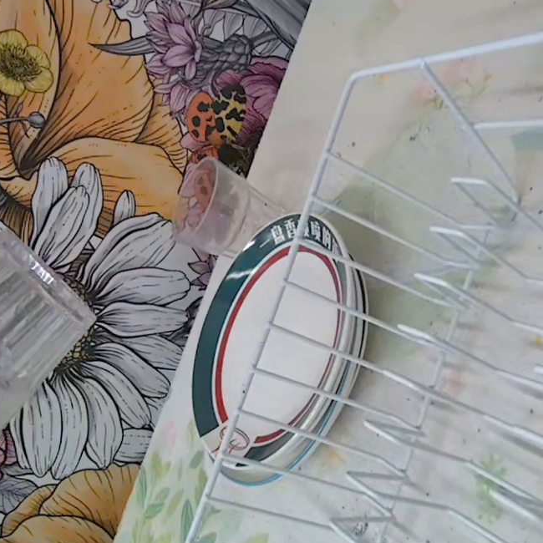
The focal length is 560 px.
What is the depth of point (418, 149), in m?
0.454
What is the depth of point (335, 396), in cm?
36.5
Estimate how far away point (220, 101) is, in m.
0.705
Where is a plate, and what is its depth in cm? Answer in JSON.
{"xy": [309, 417], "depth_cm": 38.6}
